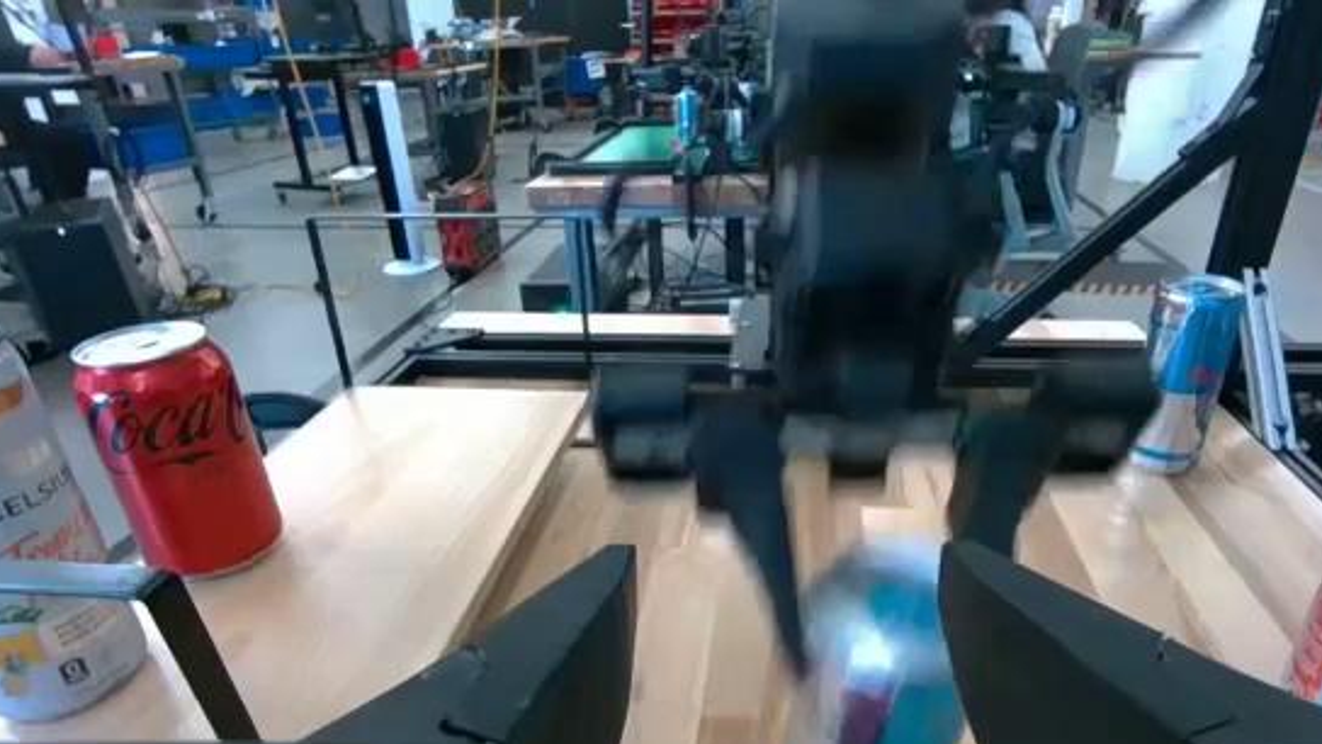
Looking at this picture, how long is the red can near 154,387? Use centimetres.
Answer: ~12.7 centimetres
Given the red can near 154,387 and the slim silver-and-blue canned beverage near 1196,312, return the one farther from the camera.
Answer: The slim silver-and-blue canned beverage
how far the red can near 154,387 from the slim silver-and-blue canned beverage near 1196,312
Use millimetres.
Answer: ~591 millimetres
